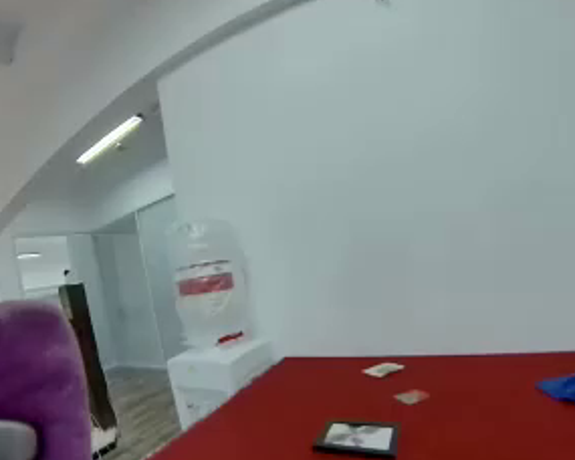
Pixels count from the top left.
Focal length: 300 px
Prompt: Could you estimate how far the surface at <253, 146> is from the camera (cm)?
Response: Roughly 126.3 cm

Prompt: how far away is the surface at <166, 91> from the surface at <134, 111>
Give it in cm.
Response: Roughly 45.8 cm

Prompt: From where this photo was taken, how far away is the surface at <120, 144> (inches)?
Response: Roughly 145.1 in

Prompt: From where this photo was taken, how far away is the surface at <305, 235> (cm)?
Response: Roughly 115.2 cm

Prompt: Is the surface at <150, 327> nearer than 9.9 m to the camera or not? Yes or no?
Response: Yes

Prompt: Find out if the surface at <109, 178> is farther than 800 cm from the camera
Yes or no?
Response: No

